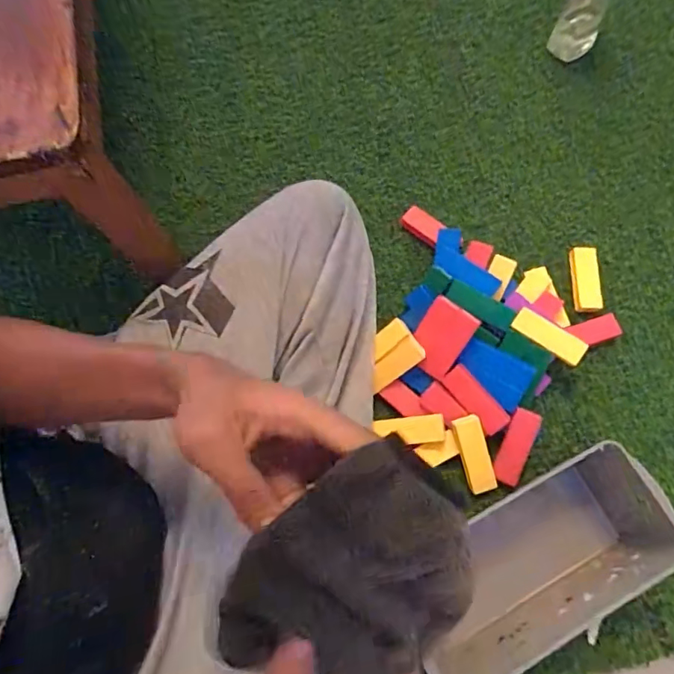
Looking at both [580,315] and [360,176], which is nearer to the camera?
[580,315]

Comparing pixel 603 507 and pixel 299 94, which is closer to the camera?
pixel 603 507

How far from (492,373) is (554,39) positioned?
0.571 m

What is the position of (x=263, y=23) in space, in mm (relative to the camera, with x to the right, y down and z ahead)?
(-128, -563, 871)

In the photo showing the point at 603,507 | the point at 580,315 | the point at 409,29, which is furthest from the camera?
the point at 409,29

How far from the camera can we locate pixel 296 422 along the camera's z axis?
0.841 feet

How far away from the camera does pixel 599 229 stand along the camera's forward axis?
2.175 ft

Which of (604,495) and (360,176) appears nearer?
(604,495)

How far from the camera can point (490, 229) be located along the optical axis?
2.234 feet

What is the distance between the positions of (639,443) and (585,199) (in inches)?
13.46

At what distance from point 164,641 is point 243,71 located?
77.8 cm

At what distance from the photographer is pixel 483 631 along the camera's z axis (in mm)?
516

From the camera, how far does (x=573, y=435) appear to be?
59.2 cm

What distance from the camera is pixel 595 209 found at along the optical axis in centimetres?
67.3

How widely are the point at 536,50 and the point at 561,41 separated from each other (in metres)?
0.039

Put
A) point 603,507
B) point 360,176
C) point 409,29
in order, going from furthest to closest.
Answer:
point 409,29, point 360,176, point 603,507

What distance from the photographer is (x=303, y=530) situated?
0.749 feet

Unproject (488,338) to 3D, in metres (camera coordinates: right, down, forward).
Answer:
(0.186, 0.001, 0.586)

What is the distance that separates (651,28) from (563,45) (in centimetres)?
17.1

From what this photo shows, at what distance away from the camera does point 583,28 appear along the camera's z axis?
72.8 centimetres

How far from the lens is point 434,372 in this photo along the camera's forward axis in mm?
587

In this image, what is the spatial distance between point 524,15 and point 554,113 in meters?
0.205

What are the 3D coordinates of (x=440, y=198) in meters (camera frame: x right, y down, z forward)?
(0.153, -0.202, 0.697)
